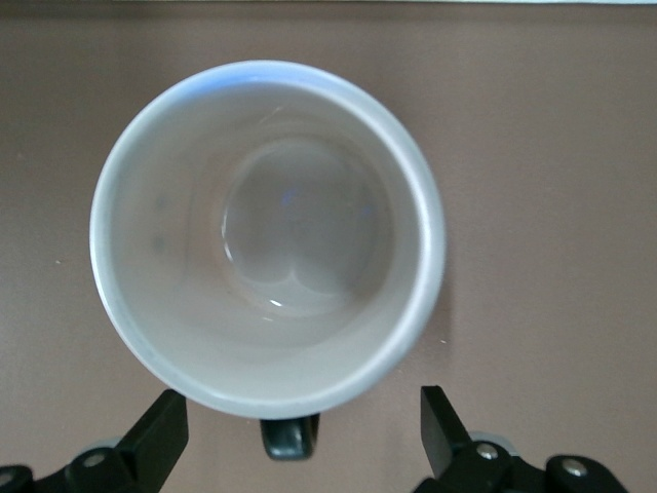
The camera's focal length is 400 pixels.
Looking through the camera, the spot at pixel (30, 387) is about 0.20 metres away.
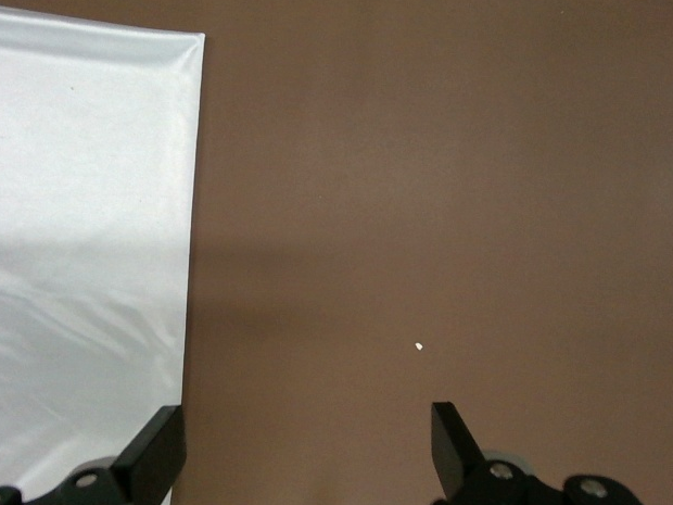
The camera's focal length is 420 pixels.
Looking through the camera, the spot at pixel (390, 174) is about 0.53 metres away.
